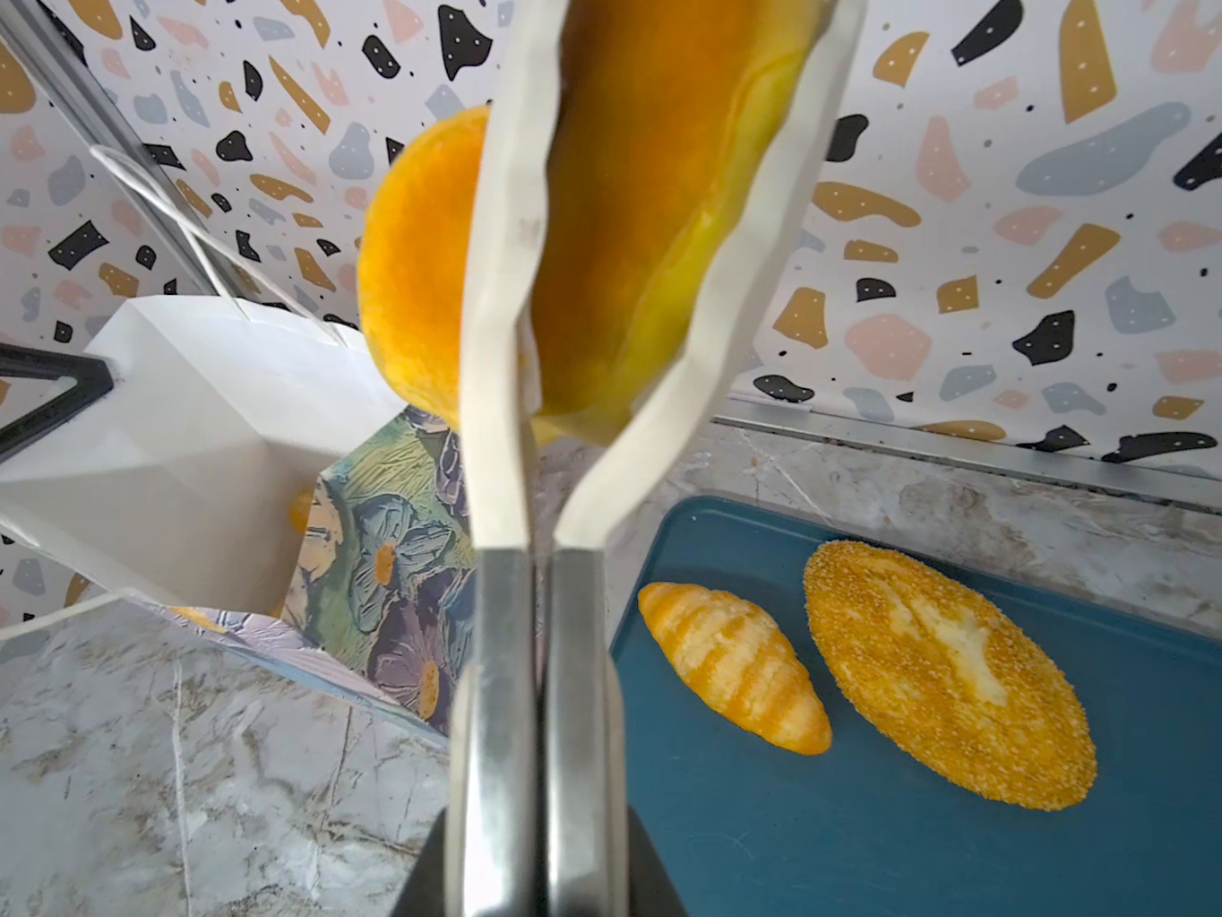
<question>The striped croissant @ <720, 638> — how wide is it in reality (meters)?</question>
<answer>0.063</answer>
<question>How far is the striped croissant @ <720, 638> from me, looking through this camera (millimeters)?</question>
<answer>374</answer>
